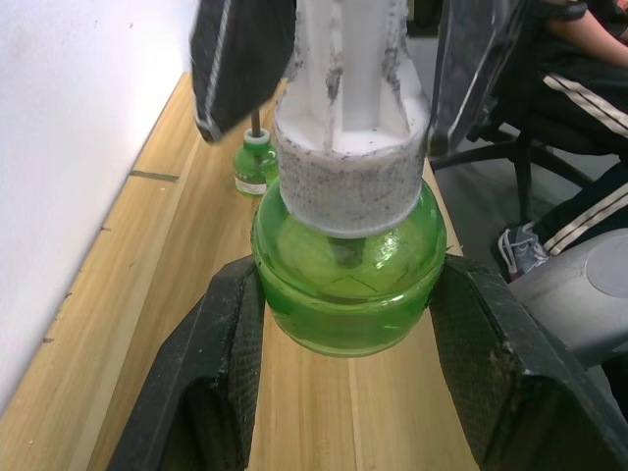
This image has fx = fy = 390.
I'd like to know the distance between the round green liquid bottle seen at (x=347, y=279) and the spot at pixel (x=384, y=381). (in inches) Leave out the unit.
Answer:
7
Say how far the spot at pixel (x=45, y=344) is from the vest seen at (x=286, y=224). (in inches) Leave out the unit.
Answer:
not in the image
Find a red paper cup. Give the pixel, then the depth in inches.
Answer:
not found
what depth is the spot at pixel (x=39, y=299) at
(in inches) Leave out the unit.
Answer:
9
